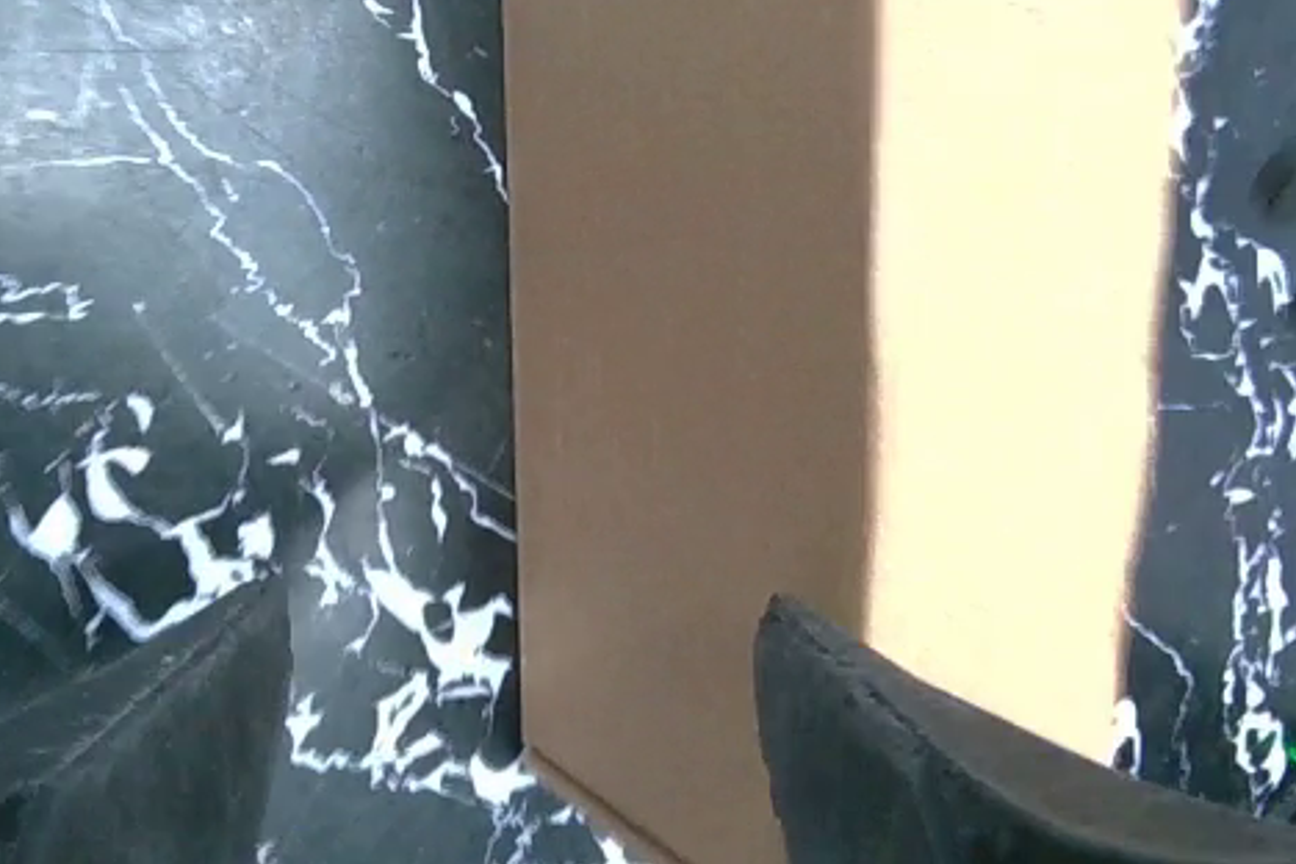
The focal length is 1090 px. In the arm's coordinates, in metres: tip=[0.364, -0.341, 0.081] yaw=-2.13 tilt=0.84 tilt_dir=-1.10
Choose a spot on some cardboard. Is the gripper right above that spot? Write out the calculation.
Cardboard: pixel (840, 62)
Spot straight below the gripper: (347, 524)
Offset right in the picture ≈ 0.033 m
Offset up in the picture ≈ 0.072 m
Picture right, in the arm's axes = (cos(yaw), sin(yaw)) = (cos(-2.13), sin(-2.13)) = (-0.531, -0.848)
Picture up, in the arm's axes = (-sin(yaw), cos(yaw)) = (0.848, -0.531)
Move = offset right × picture right + offset up × picture up = 0.033 × (-0.531, -0.848) + 0.072 × (0.848, -0.531) = (0.044, -0.066) m
Goal = tip + move = (0.364, -0.341) + (0.044, -0.066) = (0.408, -0.407) m
Length of the move = √(0.044² + (-0.066)²) = 0.079 m
Lined up (within 0.02 m)? 0.079 ≥ 0.02, so no
